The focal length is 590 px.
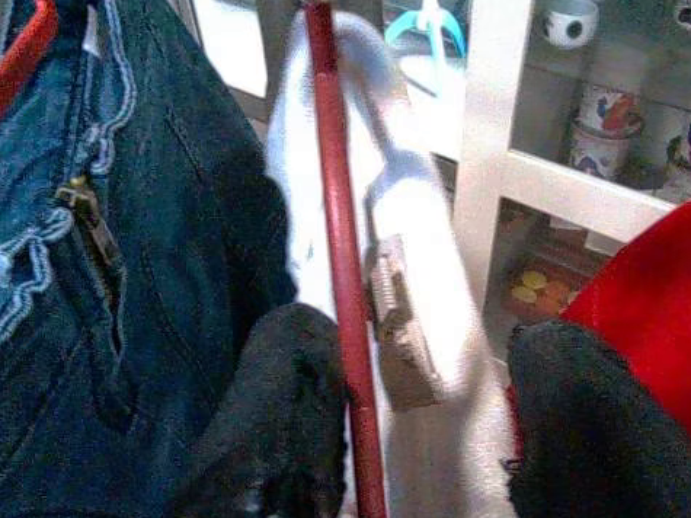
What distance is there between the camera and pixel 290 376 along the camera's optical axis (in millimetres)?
76

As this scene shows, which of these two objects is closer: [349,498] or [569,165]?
[349,498]

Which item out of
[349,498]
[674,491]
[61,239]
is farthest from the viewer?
[61,239]

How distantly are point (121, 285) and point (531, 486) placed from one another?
0.401 ft

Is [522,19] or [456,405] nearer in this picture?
[456,405]

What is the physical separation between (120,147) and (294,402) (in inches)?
4.65

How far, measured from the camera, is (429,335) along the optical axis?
0.12 meters

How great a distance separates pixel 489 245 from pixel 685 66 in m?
0.28

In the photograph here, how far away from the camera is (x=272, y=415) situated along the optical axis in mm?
68

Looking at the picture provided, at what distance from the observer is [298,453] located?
0.07m

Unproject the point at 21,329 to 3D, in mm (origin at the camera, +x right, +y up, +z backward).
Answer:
(-68, -15, -128)

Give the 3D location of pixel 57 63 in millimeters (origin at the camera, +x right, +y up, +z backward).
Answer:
(-79, 54, -170)

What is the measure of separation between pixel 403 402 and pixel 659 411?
52 millimetres

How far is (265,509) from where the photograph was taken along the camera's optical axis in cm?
6.0

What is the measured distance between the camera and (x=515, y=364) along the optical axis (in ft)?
0.30

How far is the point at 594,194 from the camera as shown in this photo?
59.3 cm

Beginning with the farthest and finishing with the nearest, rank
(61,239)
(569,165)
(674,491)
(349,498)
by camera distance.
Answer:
(569,165) → (61,239) → (349,498) → (674,491)

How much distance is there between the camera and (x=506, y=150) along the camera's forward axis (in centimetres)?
62.3

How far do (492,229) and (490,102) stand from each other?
0.17 metres

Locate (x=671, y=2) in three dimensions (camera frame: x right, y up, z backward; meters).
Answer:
(0.343, 0.270, -0.606)

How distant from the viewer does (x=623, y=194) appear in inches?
22.74

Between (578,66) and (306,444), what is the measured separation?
652 mm

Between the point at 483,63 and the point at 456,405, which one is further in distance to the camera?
the point at 483,63
